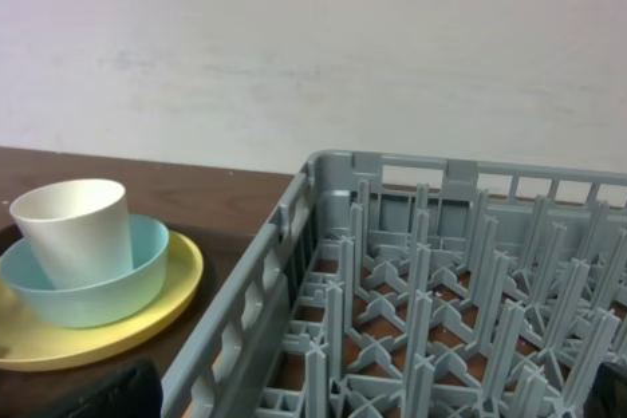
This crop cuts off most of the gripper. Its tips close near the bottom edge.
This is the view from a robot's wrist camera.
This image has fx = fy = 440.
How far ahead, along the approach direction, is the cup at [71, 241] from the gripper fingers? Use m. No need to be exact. 0.21 m from the fingertips.
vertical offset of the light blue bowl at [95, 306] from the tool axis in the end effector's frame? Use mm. Shift 105 mm down.
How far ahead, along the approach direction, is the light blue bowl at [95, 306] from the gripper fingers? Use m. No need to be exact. 0.19 m from the fingertips.
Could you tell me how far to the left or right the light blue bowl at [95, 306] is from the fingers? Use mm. From here, 203 mm to the left.
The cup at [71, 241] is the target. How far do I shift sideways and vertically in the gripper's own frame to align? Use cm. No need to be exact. It's 22 cm to the left and 6 cm down in the gripper's frame.
